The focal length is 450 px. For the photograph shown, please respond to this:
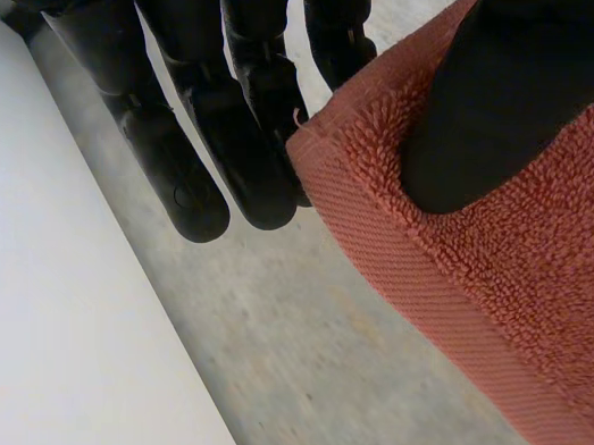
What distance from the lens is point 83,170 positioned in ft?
2.81

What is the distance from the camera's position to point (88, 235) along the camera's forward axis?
0.68m

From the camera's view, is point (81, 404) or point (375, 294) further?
point (375, 294)

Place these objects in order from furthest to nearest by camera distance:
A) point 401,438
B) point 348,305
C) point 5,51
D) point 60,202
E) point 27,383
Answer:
1. point 5,51
2. point 60,202
3. point 348,305
4. point 401,438
5. point 27,383

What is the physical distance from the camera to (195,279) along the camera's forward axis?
2.265 ft

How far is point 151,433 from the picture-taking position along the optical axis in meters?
0.46

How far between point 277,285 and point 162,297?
0.644 ft

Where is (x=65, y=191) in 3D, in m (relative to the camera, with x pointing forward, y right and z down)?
(0.730, -0.370, -0.050)

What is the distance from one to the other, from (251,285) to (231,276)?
39 millimetres

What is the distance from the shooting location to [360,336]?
1.807ft

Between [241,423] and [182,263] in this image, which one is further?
[182,263]

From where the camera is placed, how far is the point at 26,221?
0.57 meters

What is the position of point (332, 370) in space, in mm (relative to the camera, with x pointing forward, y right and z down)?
(548, 44, 185)

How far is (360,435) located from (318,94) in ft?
1.69

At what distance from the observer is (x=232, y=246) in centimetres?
68.7

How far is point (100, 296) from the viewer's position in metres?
0.58

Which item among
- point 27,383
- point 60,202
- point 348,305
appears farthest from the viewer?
point 60,202

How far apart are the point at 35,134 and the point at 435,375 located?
30.03 inches

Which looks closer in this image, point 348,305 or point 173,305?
point 348,305

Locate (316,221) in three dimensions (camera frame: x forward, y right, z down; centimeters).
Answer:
(64.5, 2.8, -0.1)

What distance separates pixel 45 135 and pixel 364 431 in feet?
2.45

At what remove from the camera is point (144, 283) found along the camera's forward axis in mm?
700

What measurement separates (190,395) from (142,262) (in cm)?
26.2
